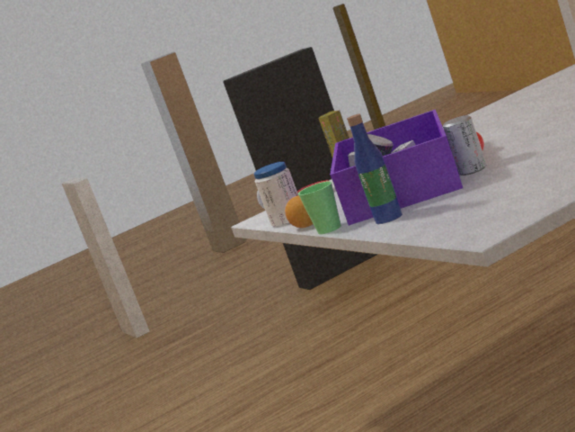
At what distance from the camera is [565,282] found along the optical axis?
327.6cm

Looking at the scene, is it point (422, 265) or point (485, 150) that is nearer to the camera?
point (485, 150)

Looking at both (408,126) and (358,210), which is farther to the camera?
(408,126)

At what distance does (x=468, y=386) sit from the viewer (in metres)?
2.800

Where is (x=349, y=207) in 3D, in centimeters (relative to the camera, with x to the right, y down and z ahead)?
(13.5, -1.9, 226.2)

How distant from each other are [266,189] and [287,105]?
1662mm

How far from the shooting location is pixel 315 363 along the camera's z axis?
336.8 centimetres

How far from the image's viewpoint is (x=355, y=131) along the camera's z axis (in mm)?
2155

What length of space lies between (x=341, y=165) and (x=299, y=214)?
0.217 m

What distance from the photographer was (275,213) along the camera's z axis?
8.136ft

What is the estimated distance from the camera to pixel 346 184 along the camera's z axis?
2.250 metres

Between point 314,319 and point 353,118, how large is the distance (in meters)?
1.739

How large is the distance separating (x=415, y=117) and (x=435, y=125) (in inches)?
2.08

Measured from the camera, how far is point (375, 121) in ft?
14.487

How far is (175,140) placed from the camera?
5.235 meters

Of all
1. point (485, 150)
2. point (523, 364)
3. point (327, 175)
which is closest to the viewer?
point (485, 150)

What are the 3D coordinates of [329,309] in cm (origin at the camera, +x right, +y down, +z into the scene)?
(15.4, 34.3, 384.8)

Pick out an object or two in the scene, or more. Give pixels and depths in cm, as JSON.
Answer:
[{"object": "cup", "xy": [322, 207], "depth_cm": 225.5}, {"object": "jar", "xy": [275, 191], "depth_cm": 246.3}]
